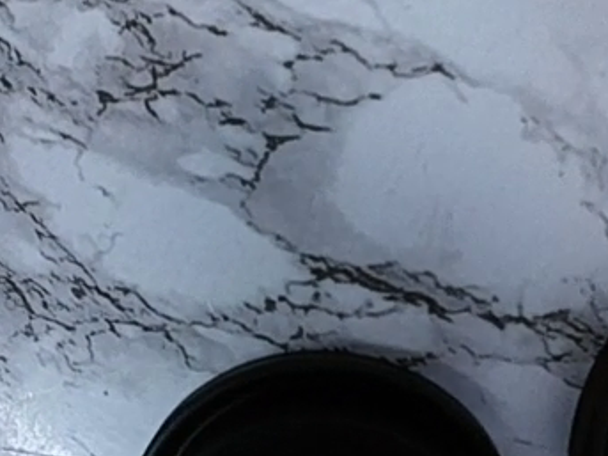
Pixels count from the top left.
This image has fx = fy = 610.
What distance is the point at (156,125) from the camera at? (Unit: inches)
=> Roughly 5.3 in.
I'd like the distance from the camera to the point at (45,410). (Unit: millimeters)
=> Approximately 134 mm.
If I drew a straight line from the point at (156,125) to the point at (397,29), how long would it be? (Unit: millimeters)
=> It's about 58 mm.
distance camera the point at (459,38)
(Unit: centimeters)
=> It's 13.1 cm away.
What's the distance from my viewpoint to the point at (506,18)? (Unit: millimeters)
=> About 131 mm.
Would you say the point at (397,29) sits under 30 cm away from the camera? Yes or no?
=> Yes.
